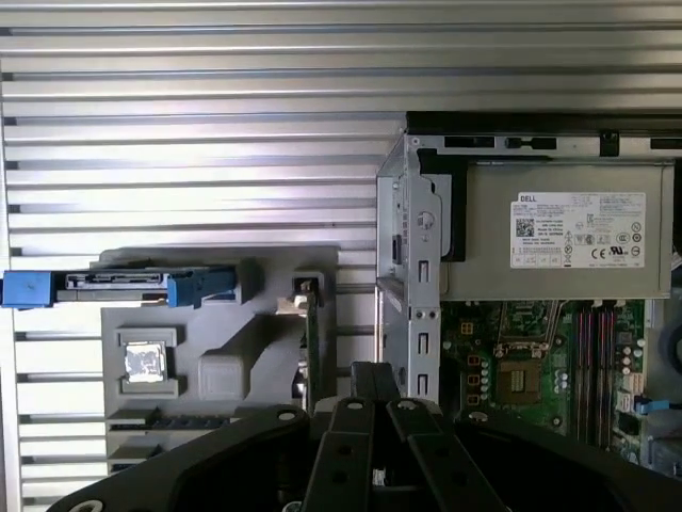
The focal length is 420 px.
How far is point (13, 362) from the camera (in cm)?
39.3
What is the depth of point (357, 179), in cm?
38.9
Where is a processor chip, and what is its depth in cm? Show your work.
Position in the image: (145, 356)
Endpoints: (145, 341), (145, 382)
Size in the image = 382 - 341 = 41 px
True size ≈ 3.7 cm
Distance from the camera = focal length * true size / size in the image = 420 * 3.7 / 41 = 37.9 cm
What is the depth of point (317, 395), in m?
0.350
